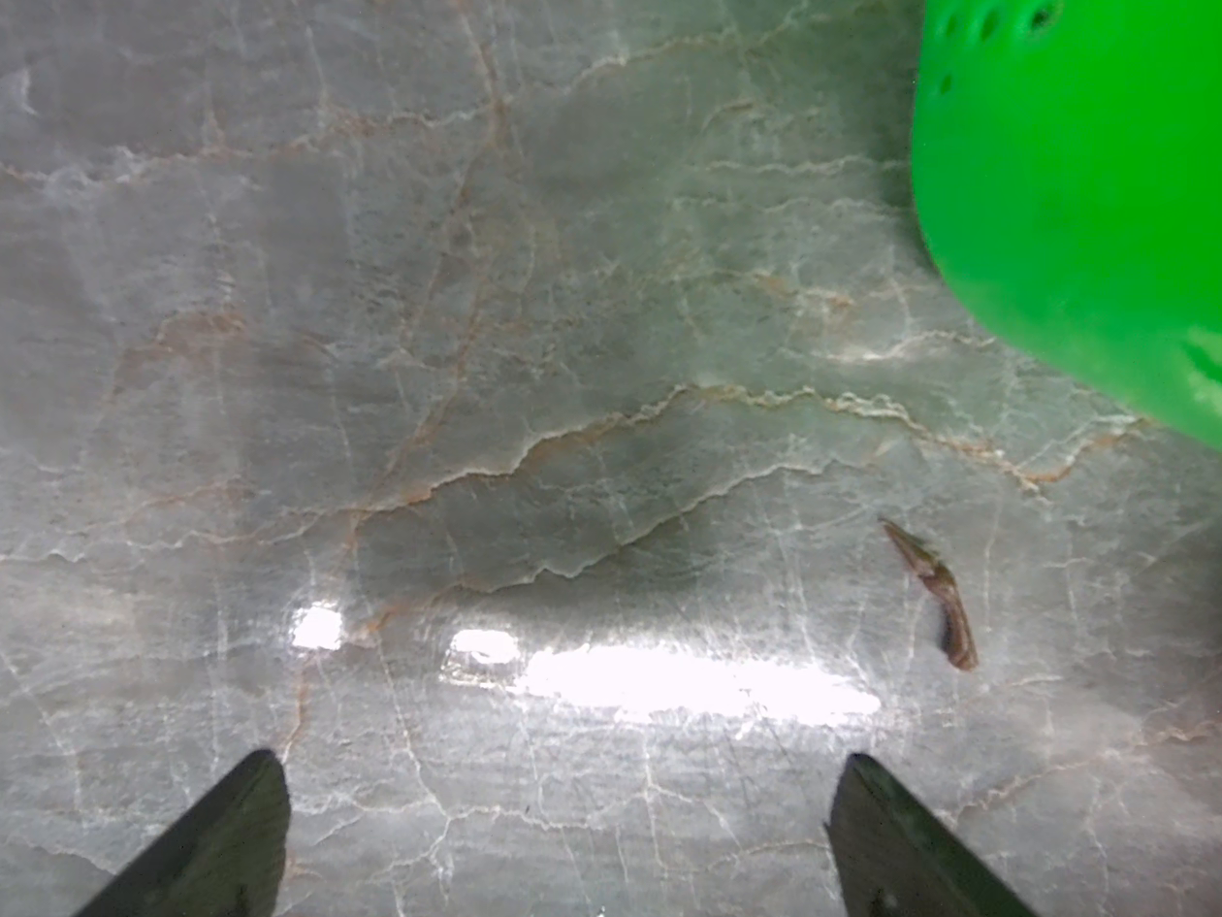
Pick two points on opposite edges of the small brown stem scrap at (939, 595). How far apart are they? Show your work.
Physical size ≈ 2.9 cm
Edges: (908, 533), (975, 668)
Size in pixels = √((975 - 908)² + (668 - 533)²) = 151 px
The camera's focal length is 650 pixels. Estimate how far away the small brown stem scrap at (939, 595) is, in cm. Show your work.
Distance = focal length · physical size / size in pixels = 650 · 2.9 / 151 = 12.5 cm
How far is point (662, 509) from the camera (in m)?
0.118
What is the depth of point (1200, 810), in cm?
13.8
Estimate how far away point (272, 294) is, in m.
0.108
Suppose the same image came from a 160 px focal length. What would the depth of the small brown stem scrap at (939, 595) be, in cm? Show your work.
Distance = focal length · physical size / size in pixels = 160 · 2.9 / 151 = 3.1 cm
